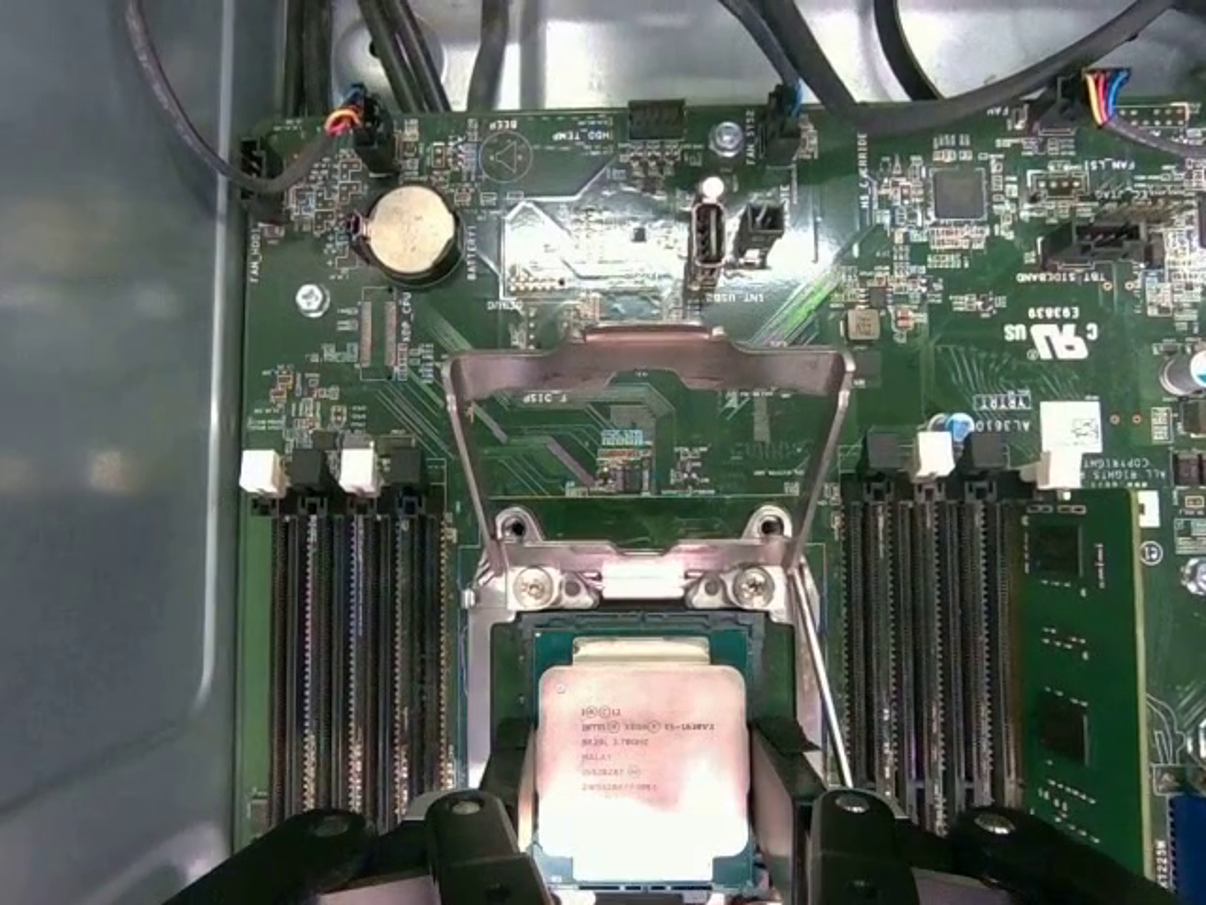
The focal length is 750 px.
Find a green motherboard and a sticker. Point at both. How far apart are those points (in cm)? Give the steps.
Green motherboard: at (1003, 268), depth: about 16.6 cm
Sticker: at (1069, 425), depth: about 16.3 cm
Difference across the image: about 3.7 cm
Depth difference = 16.6 - 16.3 = 0.3 cm
Straight-line distance = sqrt(difference across the image^2 + depth difference^2) = sqrt(3.7^2 + 0.3^2) = 3.7 cm
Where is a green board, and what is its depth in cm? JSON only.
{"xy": [907, 263], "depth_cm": 16.6}
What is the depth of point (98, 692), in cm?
12.7
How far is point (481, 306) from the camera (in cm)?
16.9
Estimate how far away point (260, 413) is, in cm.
16.9
